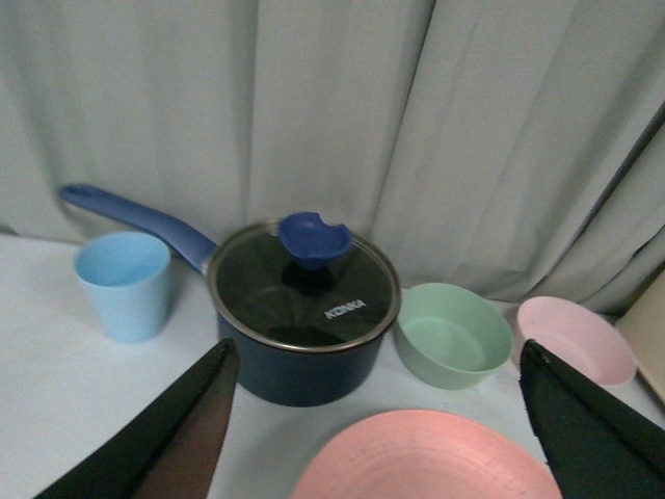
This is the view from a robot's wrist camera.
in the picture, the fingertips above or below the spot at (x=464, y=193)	Below.
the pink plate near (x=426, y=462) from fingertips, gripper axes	6.7 cm right, 23.7 cm down, 12.5 cm forward.
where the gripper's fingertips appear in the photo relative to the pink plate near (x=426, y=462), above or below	Above.
